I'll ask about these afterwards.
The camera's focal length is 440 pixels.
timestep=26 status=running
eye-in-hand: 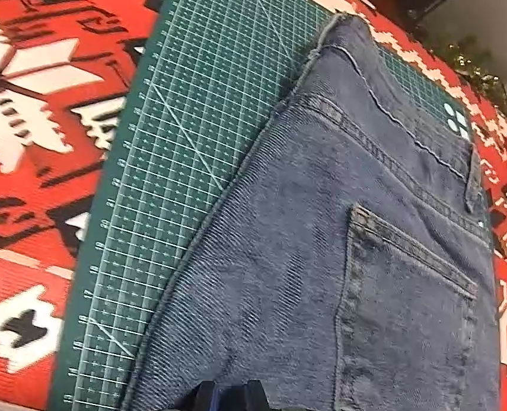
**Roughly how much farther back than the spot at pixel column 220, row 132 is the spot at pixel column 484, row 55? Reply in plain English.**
The spot at pixel column 484, row 55 sits deeper in the scene than the spot at pixel column 220, row 132, by 1245 mm.

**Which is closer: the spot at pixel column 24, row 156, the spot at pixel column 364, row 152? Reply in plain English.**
Looking at the spot at pixel column 24, row 156 and the spot at pixel column 364, row 152, what sits nearer the lens is the spot at pixel column 24, row 156.

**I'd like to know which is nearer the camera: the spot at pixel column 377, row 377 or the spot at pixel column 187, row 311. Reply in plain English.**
Checking the spot at pixel column 377, row 377 against the spot at pixel column 187, row 311, the one with less depth is the spot at pixel column 187, row 311.

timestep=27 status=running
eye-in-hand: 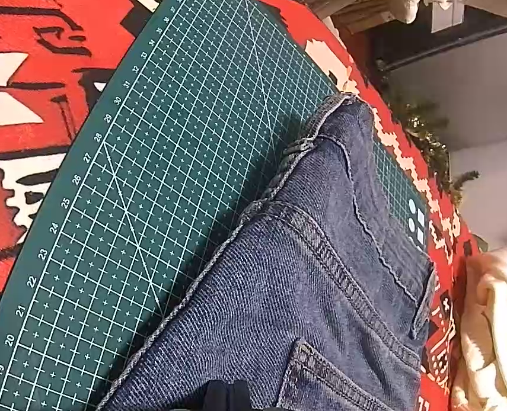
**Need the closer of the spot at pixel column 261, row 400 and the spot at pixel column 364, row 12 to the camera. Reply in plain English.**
Comparing the spot at pixel column 261, row 400 and the spot at pixel column 364, row 12, the smaller distance from the camera belongs to the spot at pixel column 261, row 400.

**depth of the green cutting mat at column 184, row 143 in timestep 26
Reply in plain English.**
Measured from the camera, the green cutting mat at column 184, row 143 in timestep 26 is 209 mm away.

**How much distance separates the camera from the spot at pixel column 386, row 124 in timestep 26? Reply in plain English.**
Measured from the camera, the spot at pixel column 386, row 124 in timestep 26 is 263 mm away.

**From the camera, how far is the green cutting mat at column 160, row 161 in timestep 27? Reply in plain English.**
The picture puts the green cutting mat at column 160, row 161 in timestep 27 at a depth of 180 mm.

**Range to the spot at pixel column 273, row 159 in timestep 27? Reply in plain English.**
The spot at pixel column 273, row 159 in timestep 27 appears at a camera distance of 238 mm.

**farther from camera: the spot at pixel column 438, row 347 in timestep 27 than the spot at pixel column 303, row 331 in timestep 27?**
yes

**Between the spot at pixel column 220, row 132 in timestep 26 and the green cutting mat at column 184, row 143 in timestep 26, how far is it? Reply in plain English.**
The estimated distance from the spot at pixel column 220, row 132 in timestep 26 to the green cutting mat at column 184, row 143 in timestep 26 is 23 mm.

